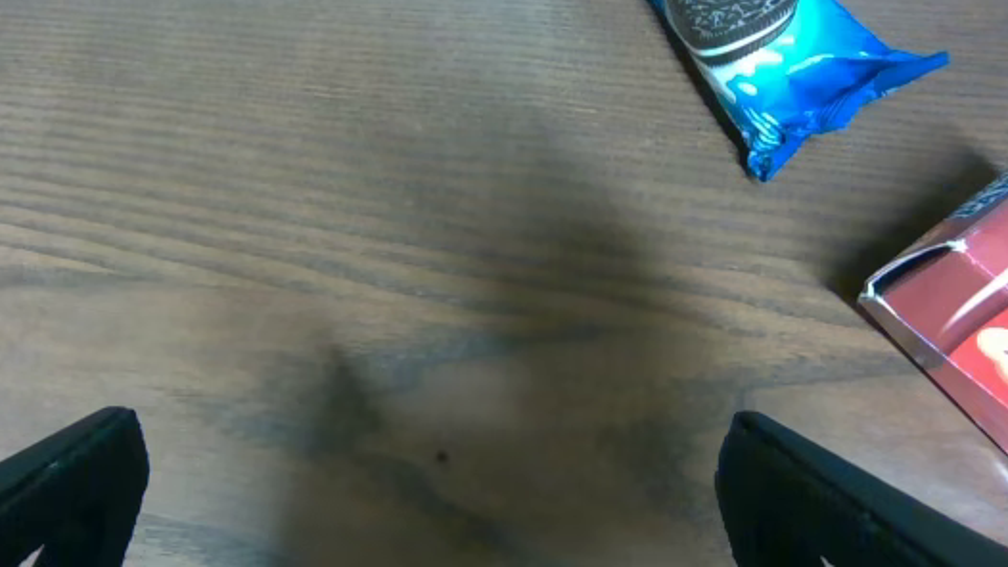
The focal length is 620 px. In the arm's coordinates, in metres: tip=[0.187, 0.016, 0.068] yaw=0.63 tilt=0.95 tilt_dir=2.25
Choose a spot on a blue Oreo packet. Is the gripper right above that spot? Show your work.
Blue Oreo packet: pixel (794, 66)
Spot straight below the gripper: (439, 491)
Error right in the image ≈ 0.105 m
Error up in the image ≈ 0.112 m
Image right, in the arm's axes = (cos(yaw), sin(yaw)) = (cos(0.63), sin(0.63)) = (0.808, 0.589)
Image up, in the arm's axes = (-sin(yaw), cos(yaw)) = (-0.589, 0.808)
Move = error right × image right + error up × image up = 0.105 × (0.808, 0.589) + 0.112 × (-0.589, 0.808) = (0.019, 0.152) m
Goal = tip + move = (0.187, 0.016) + (0.019, 0.152) = (0.206, 0.168) m
Length of the move = √(0.019² + 0.152²) = 0.153 m
Lined up (within 0.02 m)? 0.153 ≥ 0.02, so no
